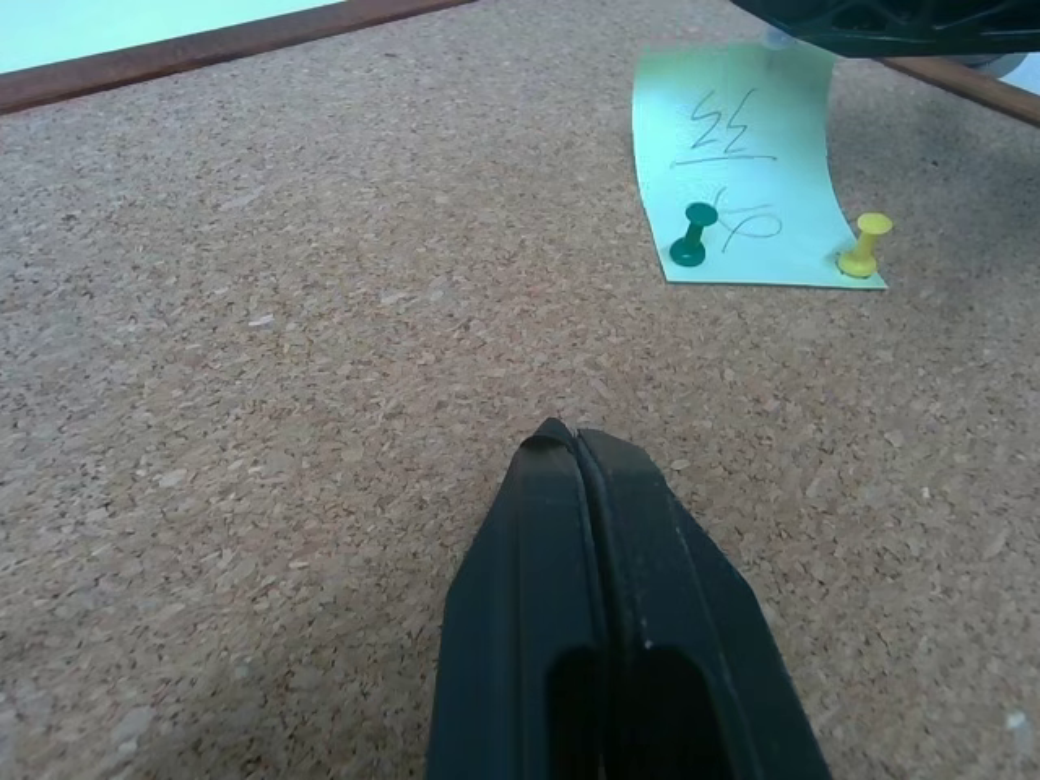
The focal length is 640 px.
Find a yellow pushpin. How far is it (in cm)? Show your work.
Pixel: (868, 244)
Edges: (853, 277), (874, 214)
Apparent span = √((874 - 853)² + (277 - 214)²) = 66 px
Actual span ≈ 1.4 cm
Distance from the camera = focal length · actual span / apparent span = 640 · 1.4 / 66 = 13.6 cm
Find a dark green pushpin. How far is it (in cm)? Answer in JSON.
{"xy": [694, 234], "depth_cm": 13.8}
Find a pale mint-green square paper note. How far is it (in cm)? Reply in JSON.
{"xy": [736, 164], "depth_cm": 17.3}
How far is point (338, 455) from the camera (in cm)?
10.6
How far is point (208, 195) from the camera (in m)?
0.148
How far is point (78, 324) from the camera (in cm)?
12.0
